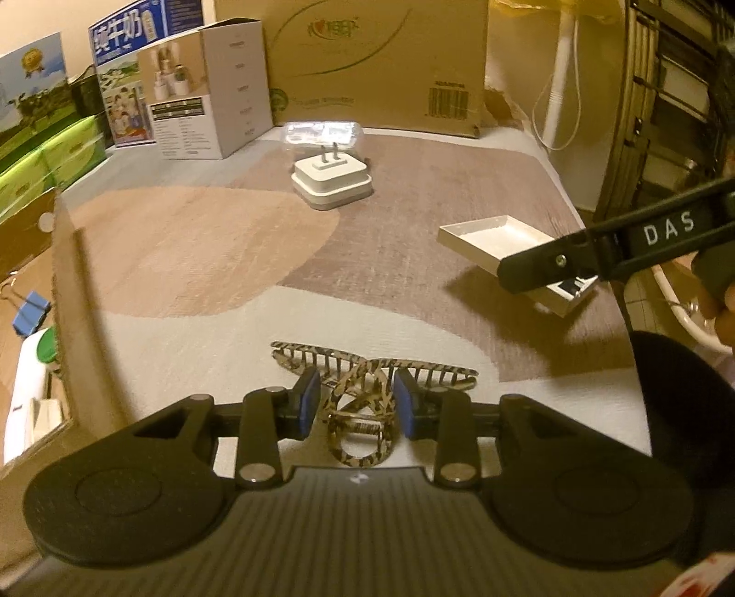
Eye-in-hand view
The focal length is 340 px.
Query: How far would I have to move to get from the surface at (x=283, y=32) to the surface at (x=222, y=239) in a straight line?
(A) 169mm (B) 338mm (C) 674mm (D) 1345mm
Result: (B) 338mm
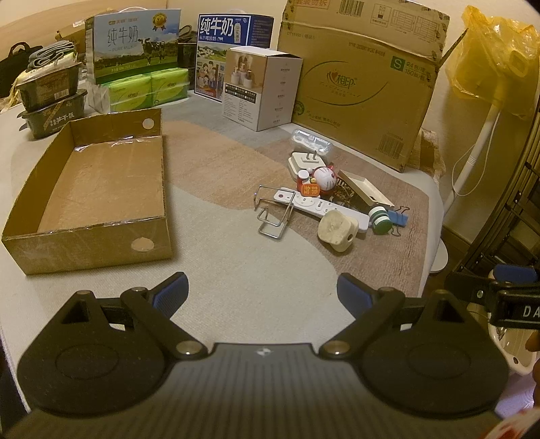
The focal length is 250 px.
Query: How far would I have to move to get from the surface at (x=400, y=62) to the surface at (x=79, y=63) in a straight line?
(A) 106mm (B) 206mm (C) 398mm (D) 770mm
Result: (D) 770mm
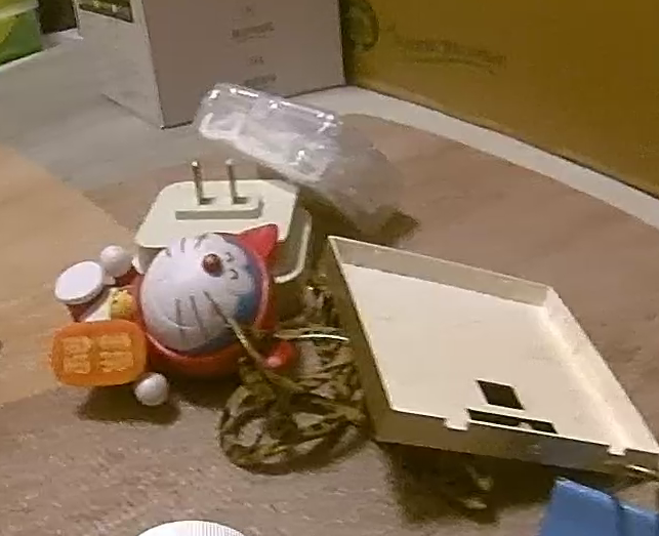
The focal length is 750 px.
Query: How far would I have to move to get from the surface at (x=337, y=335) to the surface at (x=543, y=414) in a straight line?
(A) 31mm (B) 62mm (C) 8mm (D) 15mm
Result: (B) 62mm
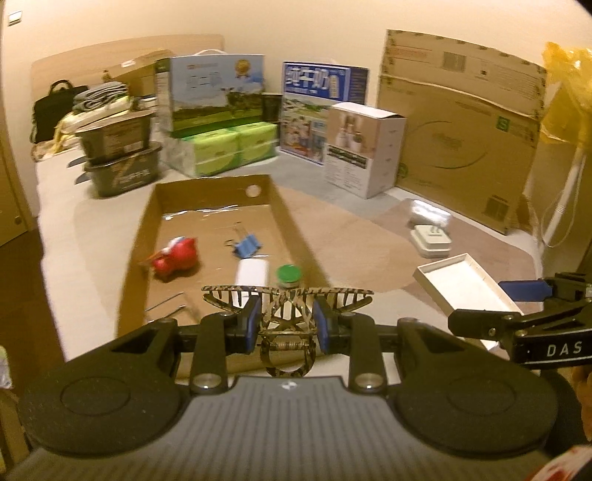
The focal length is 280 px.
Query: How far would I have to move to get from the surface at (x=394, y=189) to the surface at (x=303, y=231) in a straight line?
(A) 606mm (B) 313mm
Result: (B) 313mm
